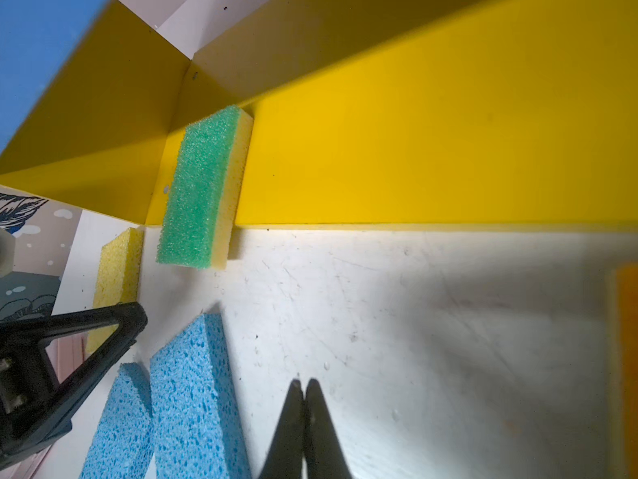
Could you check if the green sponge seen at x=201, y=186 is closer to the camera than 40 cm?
yes
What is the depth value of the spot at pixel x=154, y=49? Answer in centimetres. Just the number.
29
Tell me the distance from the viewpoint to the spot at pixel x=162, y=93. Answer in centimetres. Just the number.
30
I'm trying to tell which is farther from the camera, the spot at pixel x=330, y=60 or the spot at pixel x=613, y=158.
spot at pixel x=330, y=60
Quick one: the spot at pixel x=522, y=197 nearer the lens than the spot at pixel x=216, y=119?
yes
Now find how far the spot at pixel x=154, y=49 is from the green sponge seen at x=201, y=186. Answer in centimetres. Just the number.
21
